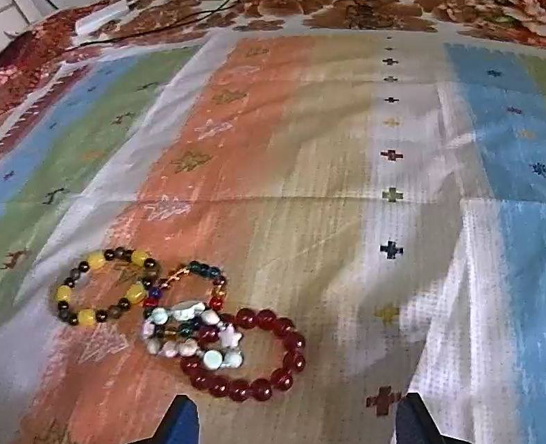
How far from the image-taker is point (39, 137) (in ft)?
1.798

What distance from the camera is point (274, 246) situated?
0.311 m

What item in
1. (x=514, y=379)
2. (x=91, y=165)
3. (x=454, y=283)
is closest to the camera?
(x=514, y=379)

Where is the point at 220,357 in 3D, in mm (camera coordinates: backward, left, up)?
(-240, 31, -79)

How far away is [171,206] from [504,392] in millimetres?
298

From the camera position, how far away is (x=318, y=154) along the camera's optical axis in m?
0.388

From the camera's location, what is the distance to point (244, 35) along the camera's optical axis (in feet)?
2.245

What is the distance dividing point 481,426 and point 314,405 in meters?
0.094

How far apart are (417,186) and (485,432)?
0.205 metres

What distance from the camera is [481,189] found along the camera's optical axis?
322 millimetres

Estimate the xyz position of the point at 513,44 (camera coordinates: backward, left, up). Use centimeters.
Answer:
(-59.0, -38.7, 31.9)

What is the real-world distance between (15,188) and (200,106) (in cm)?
24.7

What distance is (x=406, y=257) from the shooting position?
0.282 metres

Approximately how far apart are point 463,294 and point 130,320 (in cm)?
22.6

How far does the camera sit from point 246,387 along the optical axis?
0.227 meters

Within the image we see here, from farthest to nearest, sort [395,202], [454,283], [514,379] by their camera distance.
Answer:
1. [395,202]
2. [454,283]
3. [514,379]

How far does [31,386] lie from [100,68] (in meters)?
0.630

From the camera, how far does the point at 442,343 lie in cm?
23.0

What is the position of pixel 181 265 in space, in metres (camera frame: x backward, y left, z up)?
(-0.313, 0.068, -0.031)

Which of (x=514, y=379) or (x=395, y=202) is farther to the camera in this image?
(x=395, y=202)

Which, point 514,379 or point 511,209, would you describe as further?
point 511,209

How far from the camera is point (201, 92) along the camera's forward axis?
534 millimetres

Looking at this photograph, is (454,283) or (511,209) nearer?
(454,283)
